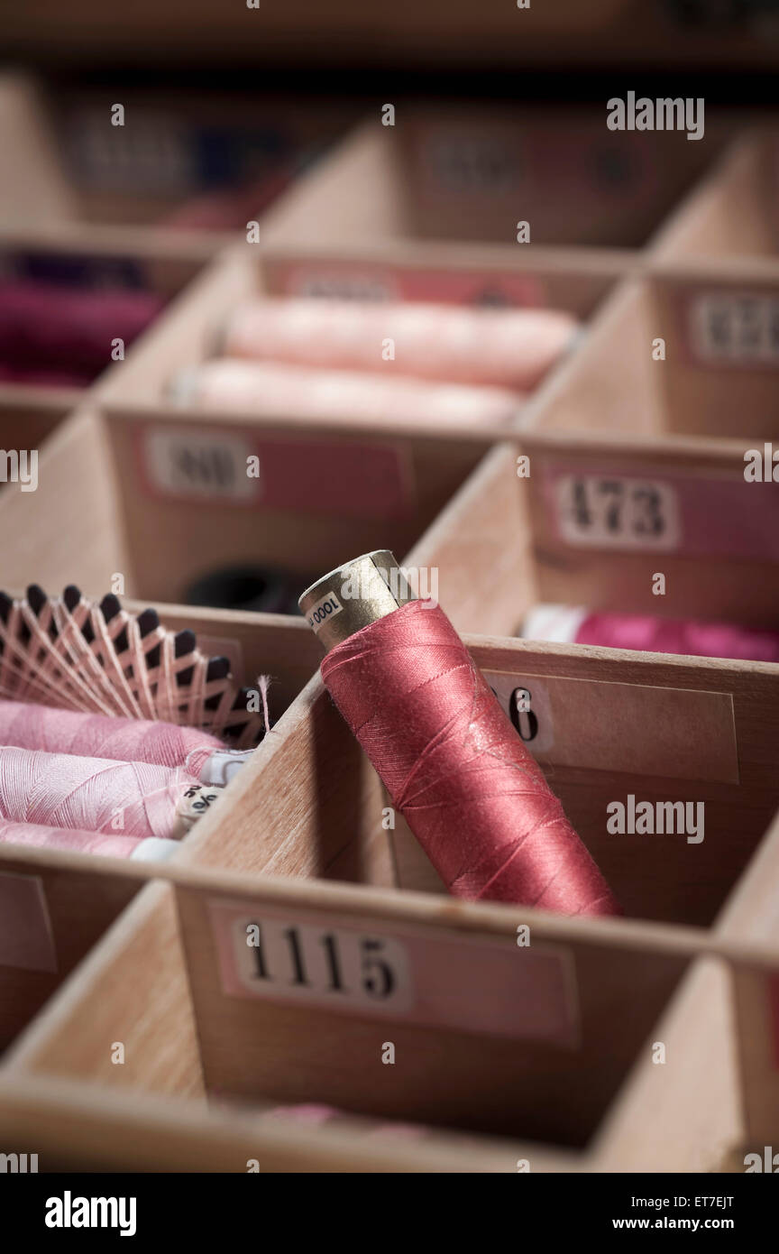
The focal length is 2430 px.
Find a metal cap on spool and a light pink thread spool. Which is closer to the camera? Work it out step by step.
Metal cap on spool: pixel (354, 595), depth ≈ 34.0 cm
Light pink thread spool: pixel (409, 336), depth ≈ 46.8 cm
Comparison: 34.0 < 46.8
Closer: metal cap on spool
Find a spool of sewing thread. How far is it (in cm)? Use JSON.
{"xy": [446, 743], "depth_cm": 33.7}
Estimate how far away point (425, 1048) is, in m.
0.324
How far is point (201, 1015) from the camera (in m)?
0.332
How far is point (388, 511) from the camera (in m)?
0.430
